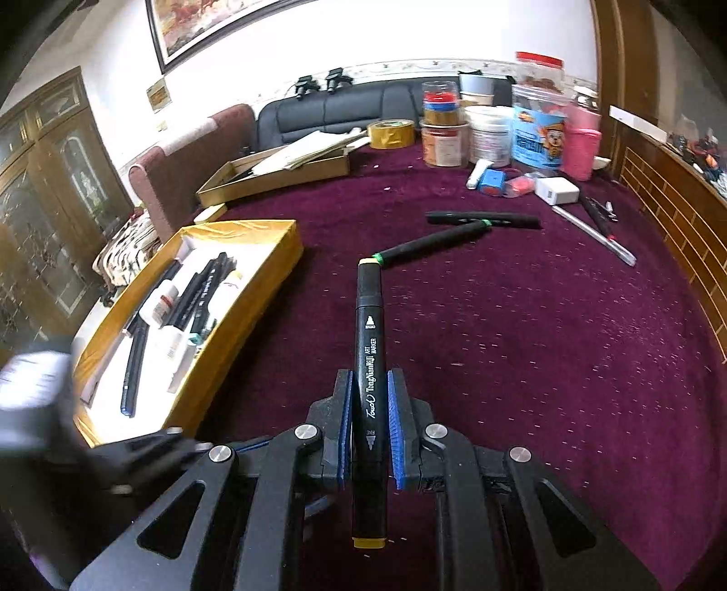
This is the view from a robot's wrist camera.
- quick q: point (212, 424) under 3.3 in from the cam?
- No.
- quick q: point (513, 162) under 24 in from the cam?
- Yes.
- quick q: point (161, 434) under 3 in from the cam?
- No.
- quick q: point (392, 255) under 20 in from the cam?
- Yes.
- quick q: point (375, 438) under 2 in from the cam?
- No.
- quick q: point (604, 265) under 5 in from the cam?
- No.
